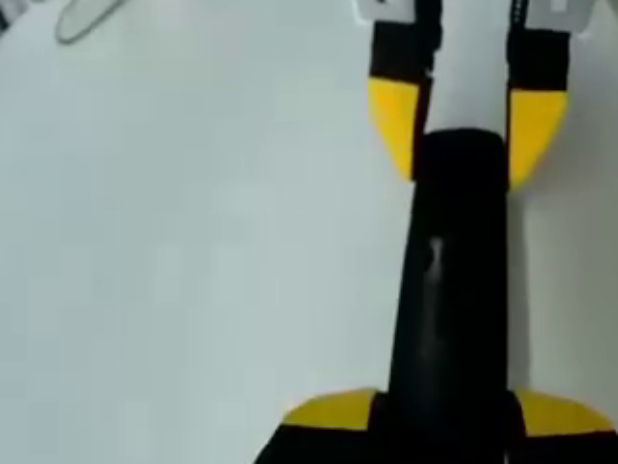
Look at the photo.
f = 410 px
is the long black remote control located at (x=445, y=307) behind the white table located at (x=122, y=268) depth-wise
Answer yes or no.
no
